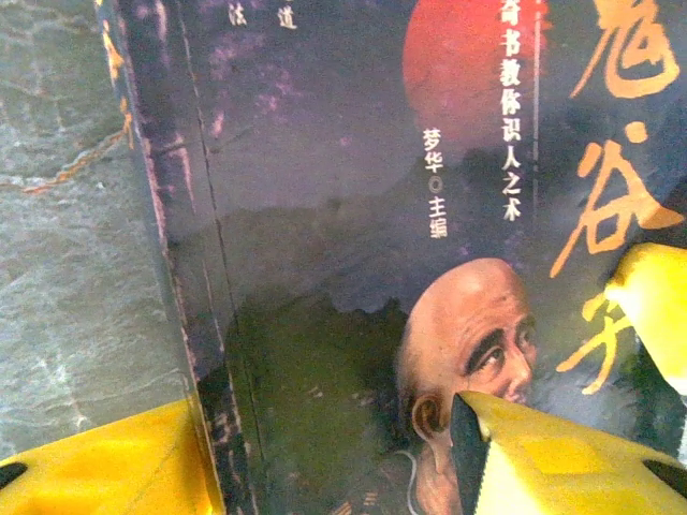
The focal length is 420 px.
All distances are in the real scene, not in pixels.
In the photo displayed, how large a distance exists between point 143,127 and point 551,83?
0.273 ft

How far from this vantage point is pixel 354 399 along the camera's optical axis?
0.090 metres

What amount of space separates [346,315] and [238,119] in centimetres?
4.2

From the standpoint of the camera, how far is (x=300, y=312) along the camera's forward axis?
0.264 ft

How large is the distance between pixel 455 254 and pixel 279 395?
48 millimetres

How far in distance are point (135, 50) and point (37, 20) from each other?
20 mm

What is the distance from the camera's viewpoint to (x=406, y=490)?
10.2 cm

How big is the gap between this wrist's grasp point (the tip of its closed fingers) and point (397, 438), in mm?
15

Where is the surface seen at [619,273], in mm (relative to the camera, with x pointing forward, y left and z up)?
(116, -78, -4)

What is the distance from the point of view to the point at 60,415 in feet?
0.262

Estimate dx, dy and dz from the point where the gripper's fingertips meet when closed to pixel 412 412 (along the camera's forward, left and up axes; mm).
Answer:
(4, -16, -1)

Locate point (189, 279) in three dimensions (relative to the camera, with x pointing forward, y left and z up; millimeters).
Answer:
(70, 25, -3)

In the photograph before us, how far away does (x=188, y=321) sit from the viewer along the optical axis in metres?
0.071

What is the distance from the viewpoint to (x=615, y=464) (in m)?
0.062

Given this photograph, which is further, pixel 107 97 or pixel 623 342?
pixel 623 342

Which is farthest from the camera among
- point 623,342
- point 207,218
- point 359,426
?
point 623,342

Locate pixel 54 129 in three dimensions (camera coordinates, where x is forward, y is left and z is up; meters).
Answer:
(0.070, 0.047, 0.022)

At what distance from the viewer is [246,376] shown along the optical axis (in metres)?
0.078

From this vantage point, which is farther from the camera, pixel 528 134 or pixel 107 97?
pixel 528 134

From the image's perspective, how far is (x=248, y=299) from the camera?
75 mm

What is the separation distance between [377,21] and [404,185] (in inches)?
1.18

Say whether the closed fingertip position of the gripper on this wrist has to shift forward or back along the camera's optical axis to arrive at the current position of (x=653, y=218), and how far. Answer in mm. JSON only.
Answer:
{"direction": "forward", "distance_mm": 23}

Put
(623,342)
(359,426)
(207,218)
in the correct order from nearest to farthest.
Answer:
1. (207,218)
2. (359,426)
3. (623,342)

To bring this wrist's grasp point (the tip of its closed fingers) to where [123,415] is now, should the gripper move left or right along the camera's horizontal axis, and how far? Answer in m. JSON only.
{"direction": "left", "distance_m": 0.044}

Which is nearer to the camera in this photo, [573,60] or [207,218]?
[207,218]

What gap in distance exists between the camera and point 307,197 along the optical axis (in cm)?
7.7
